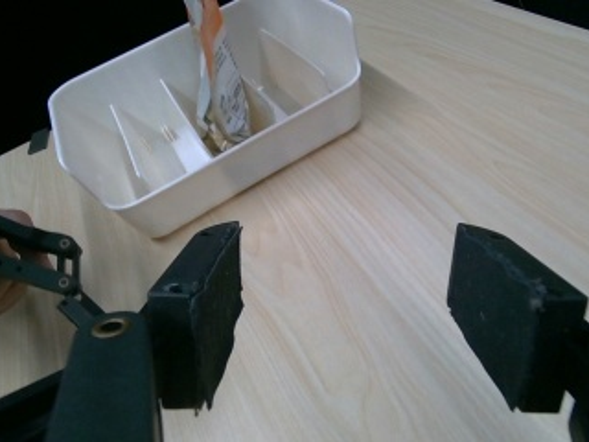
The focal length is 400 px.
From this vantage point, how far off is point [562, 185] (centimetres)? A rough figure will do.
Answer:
26 centimetres
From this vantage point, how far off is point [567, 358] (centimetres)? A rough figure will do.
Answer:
7 centimetres
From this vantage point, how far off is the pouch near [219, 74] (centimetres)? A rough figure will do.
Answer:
30 centimetres
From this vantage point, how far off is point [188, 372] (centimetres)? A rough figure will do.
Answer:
7 centimetres
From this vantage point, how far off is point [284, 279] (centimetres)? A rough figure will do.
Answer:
28 centimetres
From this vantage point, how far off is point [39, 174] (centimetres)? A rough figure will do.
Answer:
45 centimetres
